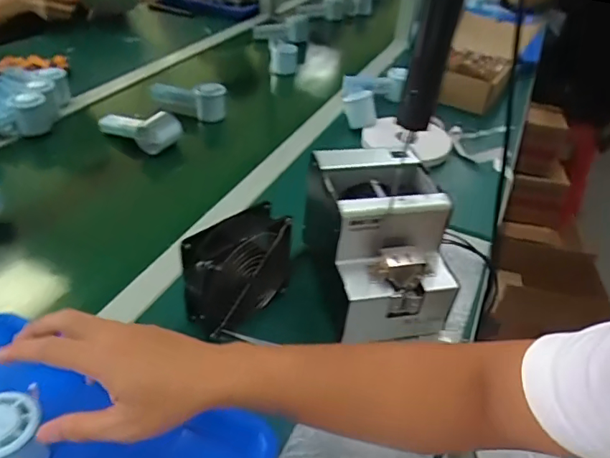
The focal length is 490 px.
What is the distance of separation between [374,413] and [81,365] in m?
0.215

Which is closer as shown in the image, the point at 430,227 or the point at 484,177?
the point at 430,227

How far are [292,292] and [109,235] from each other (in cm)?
72.9

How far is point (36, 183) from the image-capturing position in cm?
106.7

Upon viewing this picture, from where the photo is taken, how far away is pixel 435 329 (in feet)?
1.819

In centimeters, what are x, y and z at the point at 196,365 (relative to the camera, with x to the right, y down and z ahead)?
(-7.5, 9.4, 33.9)

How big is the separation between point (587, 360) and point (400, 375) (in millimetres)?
128

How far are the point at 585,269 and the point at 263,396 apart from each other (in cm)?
142.8

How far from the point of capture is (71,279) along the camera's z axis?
1220mm

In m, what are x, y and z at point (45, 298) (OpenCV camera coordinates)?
(-0.645, 0.172, 1.221)

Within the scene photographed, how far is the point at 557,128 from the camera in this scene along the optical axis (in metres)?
1.669

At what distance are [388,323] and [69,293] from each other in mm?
990

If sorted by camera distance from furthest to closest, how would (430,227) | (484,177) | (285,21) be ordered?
(285,21) → (484,177) → (430,227)

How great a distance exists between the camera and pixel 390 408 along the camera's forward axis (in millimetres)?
373

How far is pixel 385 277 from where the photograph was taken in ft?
1.637

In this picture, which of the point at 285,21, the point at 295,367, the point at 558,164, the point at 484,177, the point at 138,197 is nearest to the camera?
the point at 295,367

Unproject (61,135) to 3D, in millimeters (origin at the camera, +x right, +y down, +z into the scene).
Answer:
(-494, -190, 997)

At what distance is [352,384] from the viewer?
0.371 metres

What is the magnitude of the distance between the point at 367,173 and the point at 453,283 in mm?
154

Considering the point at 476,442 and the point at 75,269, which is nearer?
the point at 476,442

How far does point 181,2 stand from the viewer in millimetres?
1795

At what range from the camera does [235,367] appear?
34.5 centimetres

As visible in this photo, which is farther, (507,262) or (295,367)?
(507,262)
